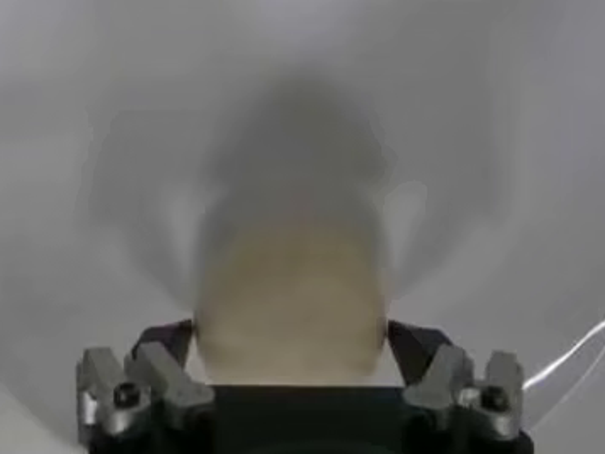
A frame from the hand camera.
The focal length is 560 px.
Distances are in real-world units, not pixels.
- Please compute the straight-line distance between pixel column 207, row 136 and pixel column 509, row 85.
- Straight line: 130 mm.
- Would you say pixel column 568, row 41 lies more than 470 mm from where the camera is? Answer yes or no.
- no
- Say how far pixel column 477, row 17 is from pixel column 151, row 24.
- I get 137 mm.
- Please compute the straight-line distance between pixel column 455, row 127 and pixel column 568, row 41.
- Straight line: 60 mm.
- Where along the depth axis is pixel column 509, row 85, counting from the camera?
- 240 mm.
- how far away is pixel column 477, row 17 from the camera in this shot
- 235 mm from the camera.
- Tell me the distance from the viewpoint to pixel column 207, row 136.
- It's 233 mm away.
